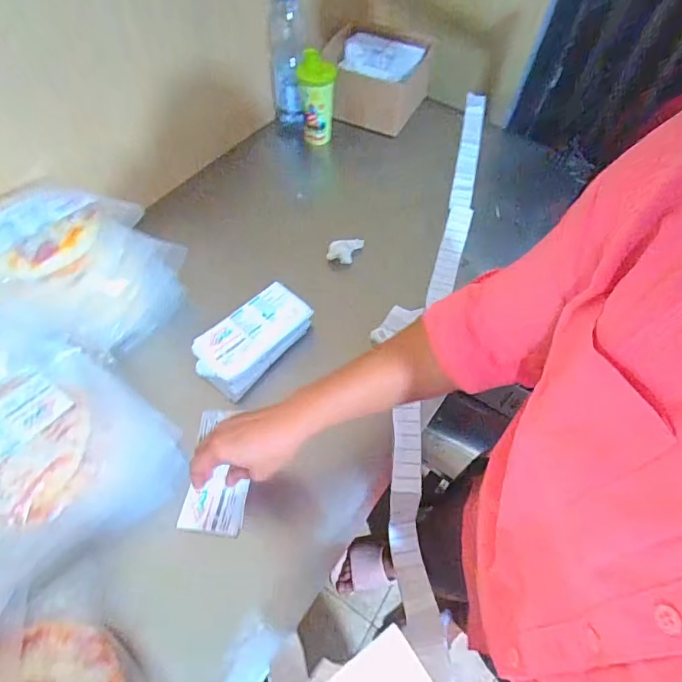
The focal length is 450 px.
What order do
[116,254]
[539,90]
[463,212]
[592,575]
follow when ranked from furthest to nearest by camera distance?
[539,90] > [463,212] > [116,254] > [592,575]

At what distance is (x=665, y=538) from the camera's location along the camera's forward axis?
0.196m

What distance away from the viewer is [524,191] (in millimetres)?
880

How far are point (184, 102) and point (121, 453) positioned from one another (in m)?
0.672

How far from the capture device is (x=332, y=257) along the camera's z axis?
727 mm

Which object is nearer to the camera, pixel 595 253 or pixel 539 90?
pixel 595 253

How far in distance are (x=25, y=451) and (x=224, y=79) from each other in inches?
26.16

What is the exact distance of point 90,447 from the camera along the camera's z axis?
18.53 inches

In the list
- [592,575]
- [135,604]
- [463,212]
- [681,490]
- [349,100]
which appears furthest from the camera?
[349,100]

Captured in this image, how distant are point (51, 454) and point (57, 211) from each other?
0.933ft

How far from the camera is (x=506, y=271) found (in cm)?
38.6

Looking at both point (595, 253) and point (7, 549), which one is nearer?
point (595, 253)

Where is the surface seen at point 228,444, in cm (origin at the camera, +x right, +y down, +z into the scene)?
(-10.3, 9.5, 41.0)

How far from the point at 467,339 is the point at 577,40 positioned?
1.033 m

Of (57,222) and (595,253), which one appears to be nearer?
(595,253)

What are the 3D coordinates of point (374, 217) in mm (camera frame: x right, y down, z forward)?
(79, -292, 1053)

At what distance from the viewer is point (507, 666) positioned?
0.304m

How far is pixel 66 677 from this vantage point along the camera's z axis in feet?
1.307

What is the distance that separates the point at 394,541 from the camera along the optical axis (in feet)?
1.852

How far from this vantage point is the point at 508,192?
866 millimetres

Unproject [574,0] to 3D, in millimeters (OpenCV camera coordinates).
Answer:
(500, -731, 956)

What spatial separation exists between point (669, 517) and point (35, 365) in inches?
22.55

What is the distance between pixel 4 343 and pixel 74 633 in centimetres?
30.6
